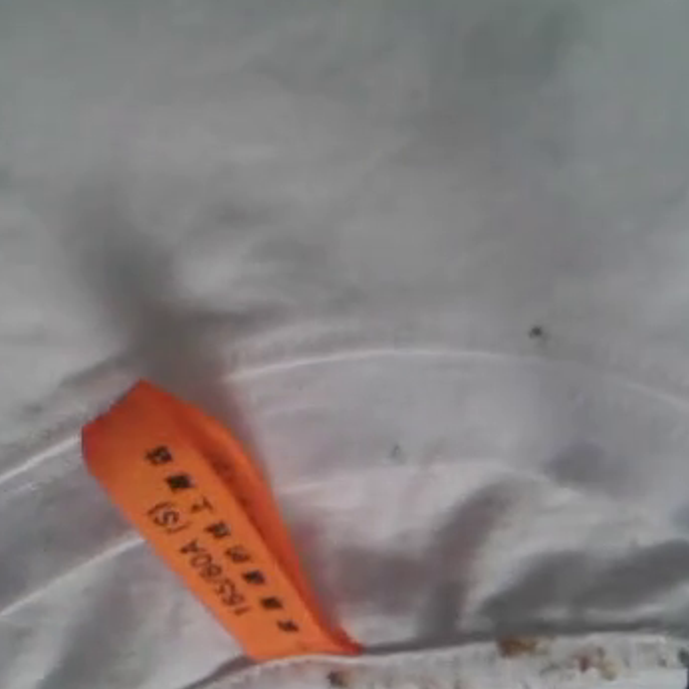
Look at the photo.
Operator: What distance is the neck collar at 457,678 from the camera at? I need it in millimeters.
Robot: 142 millimeters.
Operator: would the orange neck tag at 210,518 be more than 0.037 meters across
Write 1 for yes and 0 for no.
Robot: 0
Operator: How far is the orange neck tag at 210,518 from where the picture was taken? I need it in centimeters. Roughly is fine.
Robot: 13 centimeters.
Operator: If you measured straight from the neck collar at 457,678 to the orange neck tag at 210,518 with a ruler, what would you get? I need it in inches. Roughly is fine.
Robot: 2 inches.
